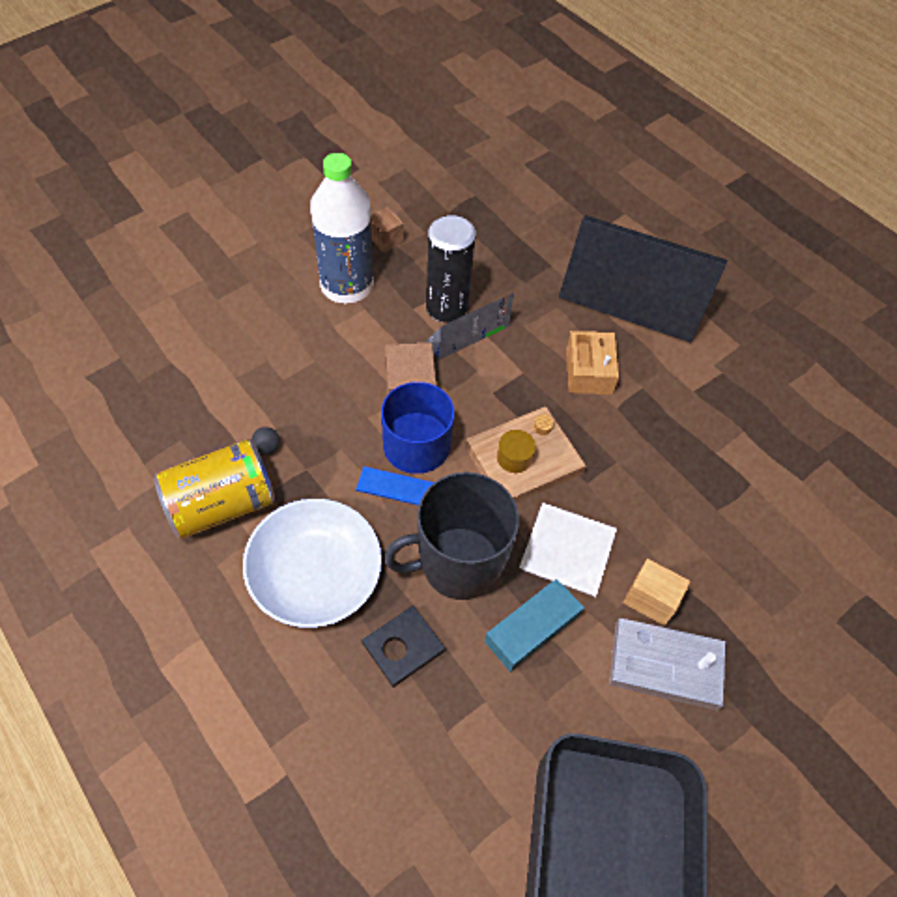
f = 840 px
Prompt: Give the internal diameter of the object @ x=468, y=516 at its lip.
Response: Approximately 0.090 metres.

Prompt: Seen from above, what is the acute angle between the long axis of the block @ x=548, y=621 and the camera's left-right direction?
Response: Approximately 40°.

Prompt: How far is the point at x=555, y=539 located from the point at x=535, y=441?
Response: Approximately 0.113 metres.

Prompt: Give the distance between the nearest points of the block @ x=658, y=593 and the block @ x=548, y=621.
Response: Approximately 0.047 metres.

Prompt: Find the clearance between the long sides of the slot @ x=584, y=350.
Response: Approximately 0.017 metres.

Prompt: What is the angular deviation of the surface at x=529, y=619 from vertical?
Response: Approximately 90°.

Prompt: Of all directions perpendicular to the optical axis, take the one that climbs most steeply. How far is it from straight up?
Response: Approximately 59°.

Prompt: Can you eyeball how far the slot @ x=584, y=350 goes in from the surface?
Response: Approximately 0.016 metres.

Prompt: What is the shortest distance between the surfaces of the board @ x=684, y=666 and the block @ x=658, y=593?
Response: Approximately 0.009 metres.

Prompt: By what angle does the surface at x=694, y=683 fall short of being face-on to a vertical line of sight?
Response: Approximately 0°.

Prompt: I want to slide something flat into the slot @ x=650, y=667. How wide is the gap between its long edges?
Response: Approximately 0.016 metres.

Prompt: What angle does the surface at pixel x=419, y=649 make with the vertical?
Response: Approximately 89°.

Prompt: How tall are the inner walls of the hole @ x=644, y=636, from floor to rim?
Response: Approximately 0.008 metres.

